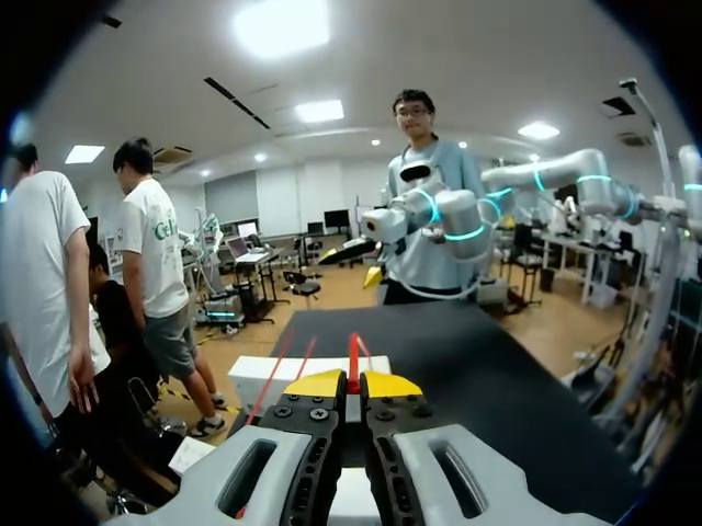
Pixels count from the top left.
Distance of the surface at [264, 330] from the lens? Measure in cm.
About 231.4 cm from the camera.
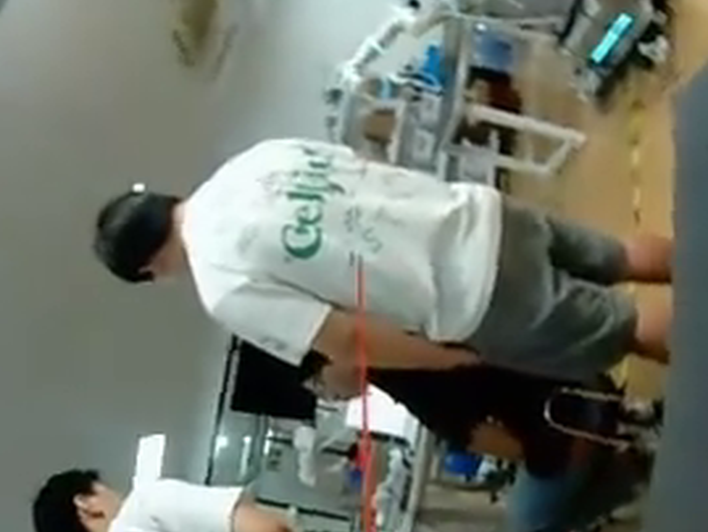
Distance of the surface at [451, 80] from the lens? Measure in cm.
About 284.0 cm from the camera.
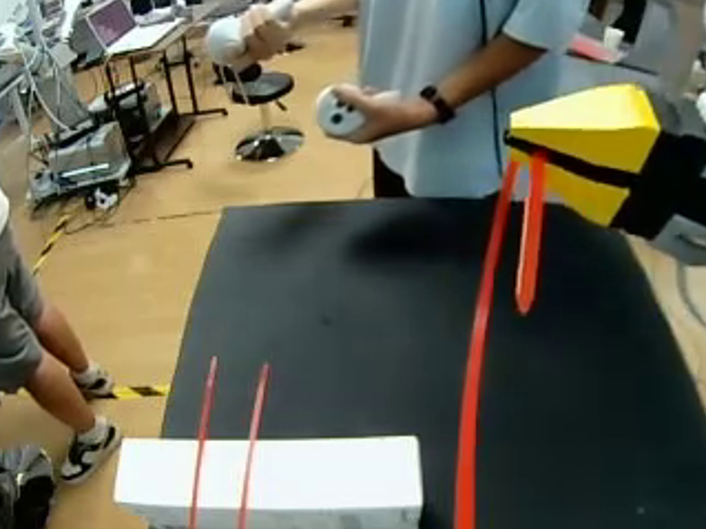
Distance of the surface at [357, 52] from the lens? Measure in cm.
About 346.2 cm from the camera.
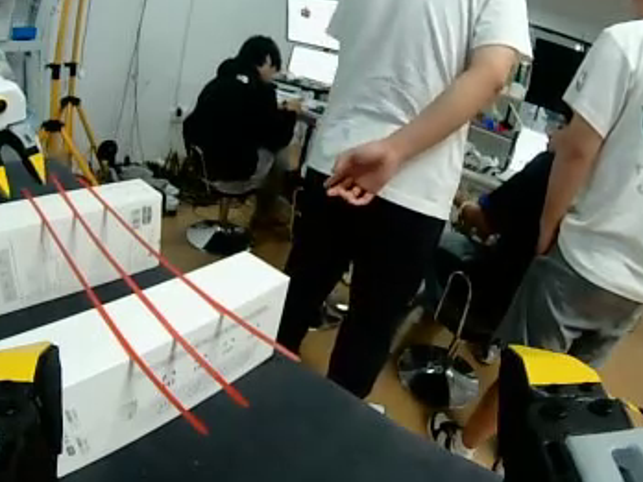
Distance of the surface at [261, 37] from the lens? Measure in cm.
About 178.5 cm from the camera.
